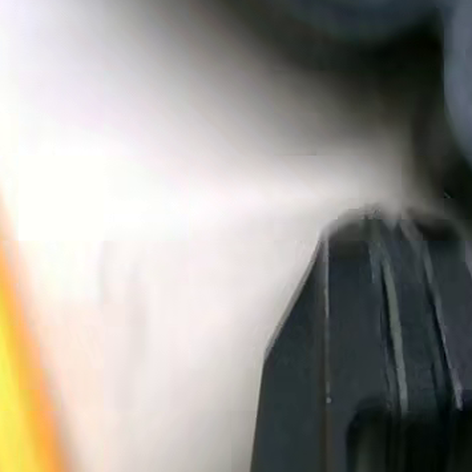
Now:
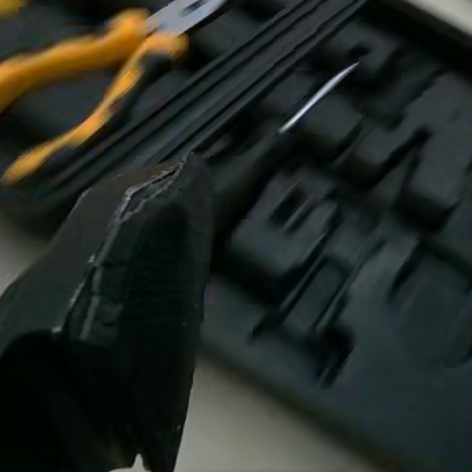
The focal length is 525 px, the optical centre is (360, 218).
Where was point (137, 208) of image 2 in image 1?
on the gripper
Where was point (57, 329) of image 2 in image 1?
on the gripper
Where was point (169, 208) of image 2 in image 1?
on the gripper
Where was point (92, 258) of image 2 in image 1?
on the gripper
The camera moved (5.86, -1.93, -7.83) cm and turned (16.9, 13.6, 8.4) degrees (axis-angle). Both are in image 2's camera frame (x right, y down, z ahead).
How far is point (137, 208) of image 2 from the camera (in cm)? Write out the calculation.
Match in image 1: it moves with the camera, so can't triangulate
Estimated depth ≈ 6.6 cm
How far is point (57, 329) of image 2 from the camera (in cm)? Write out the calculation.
Match in image 1: it moves with the camera, so can't triangulate
Estimated depth ≈ 5.3 cm
